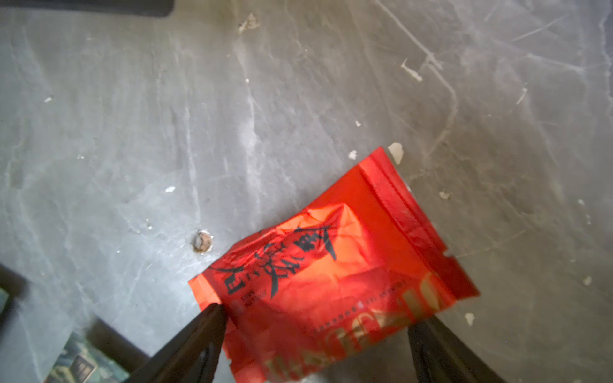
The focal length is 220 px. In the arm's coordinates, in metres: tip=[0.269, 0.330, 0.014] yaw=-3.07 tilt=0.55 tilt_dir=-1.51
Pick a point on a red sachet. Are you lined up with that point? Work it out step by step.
Red sachet: pixel (331, 259)
Spot straight below the gripper: (314, 315)
Offset right in the image ≈ 0.006 m
Offset up in the image ≈ 0.027 m
Image right, in the arm's axes = (cos(yaw), sin(yaw)) = (cos(-3.07), sin(-3.07)) = (-0.997, -0.072)
Image up, in the arm's axes = (-sin(yaw), cos(yaw)) = (0.072, -0.997)
Move = offset right · image right + offset up · image up = 0.006 · (-0.997, -0.072) + 0.027 · (0.072, -0.997) = (-0.004, -0.027) m
New position = tip + move = (0.269, 0.330) + (-0.004, -0.027) = (0.265, 0.303) m
Distance to move = √((-0.004)² + (-0.027)²) = 0.027 m
Lined up (within 0.02 m)? 0.027 ≥ 0.02, so no
